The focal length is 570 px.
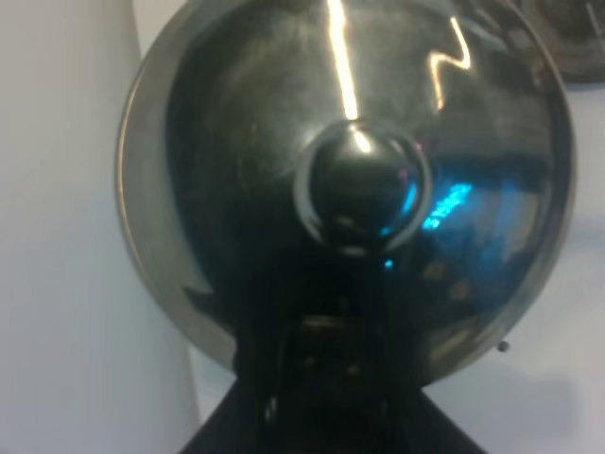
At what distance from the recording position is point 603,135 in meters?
0.26

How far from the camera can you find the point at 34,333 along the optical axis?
1.101 ft

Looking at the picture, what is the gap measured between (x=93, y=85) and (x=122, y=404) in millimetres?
218

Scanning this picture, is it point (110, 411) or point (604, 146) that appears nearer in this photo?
point (604, 146)

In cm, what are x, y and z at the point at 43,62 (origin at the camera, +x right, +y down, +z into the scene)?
(-16.8, -10.5, 37.8)

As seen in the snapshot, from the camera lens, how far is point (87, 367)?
0.36 m

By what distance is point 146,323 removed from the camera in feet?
1.30

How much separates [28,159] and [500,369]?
0.30 metres

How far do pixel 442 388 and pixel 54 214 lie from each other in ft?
0.83

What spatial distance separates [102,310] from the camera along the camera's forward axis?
0.37 meters

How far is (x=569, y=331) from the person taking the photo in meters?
0.27

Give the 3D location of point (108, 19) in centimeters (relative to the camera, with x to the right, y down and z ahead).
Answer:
(-14.2, -15.0, 42.7)

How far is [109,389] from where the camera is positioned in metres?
0.36

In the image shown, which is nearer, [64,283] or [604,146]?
[604,146]

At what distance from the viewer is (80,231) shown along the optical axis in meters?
0.38

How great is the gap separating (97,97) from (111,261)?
0.383 feet

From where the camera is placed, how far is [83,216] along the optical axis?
1.242 feet

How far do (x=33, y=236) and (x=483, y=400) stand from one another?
27.1cm

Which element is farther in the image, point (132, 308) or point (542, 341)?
point (132, 308)

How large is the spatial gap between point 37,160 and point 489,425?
302 millimetres

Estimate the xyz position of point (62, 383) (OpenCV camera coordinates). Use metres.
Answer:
(-0.140, 0.094, 0.341)
